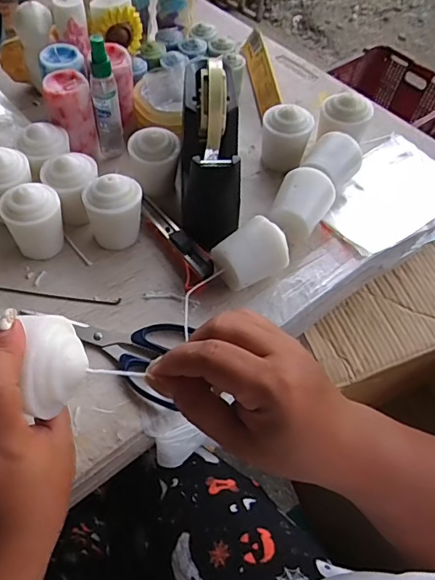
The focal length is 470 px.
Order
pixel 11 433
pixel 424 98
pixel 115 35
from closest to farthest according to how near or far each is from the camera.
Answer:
pixel 11 433 < pixel 115 35 < pixel 424 98

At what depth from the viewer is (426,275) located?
2.066 ft

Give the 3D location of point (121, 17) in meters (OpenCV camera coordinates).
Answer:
(-0.123, -0.342, 0.605)

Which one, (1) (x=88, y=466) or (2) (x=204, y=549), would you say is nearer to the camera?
(1) (x=88, y=466)

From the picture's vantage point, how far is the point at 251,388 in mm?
229

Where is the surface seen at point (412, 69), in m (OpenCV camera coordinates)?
(0.638, -0.723, 1.645)

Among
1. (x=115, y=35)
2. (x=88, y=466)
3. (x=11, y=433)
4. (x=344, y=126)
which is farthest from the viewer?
(x=115, y=35)

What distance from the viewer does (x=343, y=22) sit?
7.914ft

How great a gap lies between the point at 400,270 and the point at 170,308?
332 millimetres

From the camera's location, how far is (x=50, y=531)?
24.1 cm

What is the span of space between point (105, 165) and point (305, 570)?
48.8 cm

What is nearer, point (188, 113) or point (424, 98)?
point (188, 113)

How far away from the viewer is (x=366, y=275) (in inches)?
20.98

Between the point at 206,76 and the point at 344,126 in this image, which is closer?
the point at 206,76

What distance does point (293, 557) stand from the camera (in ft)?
1.440

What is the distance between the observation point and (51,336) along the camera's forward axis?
24.5 cm

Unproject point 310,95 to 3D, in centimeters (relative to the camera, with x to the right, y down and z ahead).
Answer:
(12.6, -26.6, 67.3)

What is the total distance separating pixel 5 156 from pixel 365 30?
2347 millimetres

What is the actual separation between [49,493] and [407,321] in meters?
0.486

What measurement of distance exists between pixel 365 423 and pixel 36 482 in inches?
7.24

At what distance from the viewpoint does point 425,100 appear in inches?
64.39

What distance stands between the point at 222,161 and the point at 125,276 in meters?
0.147

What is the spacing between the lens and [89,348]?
420 mm
